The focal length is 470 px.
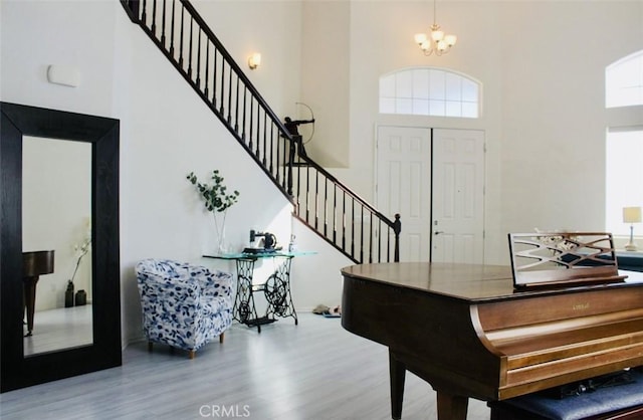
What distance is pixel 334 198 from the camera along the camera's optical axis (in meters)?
6.57

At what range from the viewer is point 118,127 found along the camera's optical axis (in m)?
3.89

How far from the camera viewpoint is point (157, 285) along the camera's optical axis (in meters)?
4.07

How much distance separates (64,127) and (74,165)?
301mm

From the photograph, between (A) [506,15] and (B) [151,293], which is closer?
(B) [151,293]

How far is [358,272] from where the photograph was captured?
107 inches

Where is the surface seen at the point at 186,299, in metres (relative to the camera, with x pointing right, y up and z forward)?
(-1.16, -0.77, 4.03)

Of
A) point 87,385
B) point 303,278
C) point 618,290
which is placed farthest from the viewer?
point 303,278

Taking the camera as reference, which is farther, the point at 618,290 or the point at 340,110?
the point at 340,110

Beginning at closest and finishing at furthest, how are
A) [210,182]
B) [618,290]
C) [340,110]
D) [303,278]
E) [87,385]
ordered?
[618,290]
[87,385]
[210,182]
[303,278]
[340,110]

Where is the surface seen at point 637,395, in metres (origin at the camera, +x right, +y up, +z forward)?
(1.48, -0.87, 2.20)

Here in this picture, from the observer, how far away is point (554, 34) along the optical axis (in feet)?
24.2

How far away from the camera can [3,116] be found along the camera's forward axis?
10.6 feet

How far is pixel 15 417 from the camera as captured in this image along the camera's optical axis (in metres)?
2.85

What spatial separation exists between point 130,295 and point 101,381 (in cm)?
107

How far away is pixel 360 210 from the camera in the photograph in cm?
688

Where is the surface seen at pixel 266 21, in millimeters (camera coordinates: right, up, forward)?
(-842, 2898, 7227)

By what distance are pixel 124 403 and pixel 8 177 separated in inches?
69.0

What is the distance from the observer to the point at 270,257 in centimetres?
543

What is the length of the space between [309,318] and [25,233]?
10.9 ft

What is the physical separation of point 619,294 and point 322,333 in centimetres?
322

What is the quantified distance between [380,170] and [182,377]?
176 inches

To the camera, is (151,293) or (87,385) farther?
(151,293)
